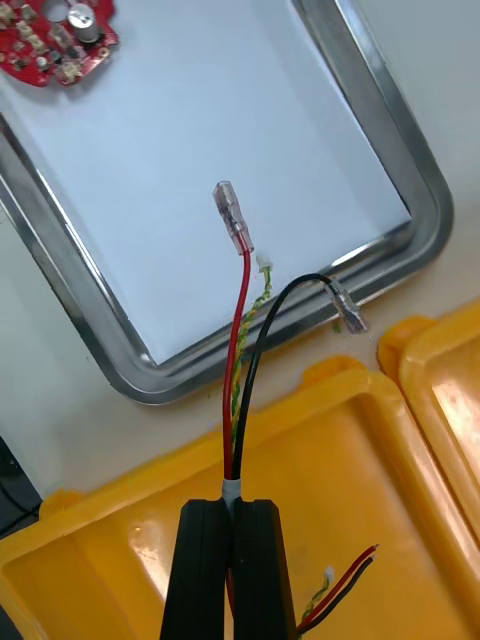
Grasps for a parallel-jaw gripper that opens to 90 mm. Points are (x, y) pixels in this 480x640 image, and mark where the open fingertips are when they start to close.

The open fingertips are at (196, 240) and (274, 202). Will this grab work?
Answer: Yes

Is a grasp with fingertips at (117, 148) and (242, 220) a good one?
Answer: No

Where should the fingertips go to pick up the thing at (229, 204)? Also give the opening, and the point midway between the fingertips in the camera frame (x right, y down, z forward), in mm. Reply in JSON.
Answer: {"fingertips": [[205, 230], [261, 206]], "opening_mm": 33, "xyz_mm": [1, -55, 215]}

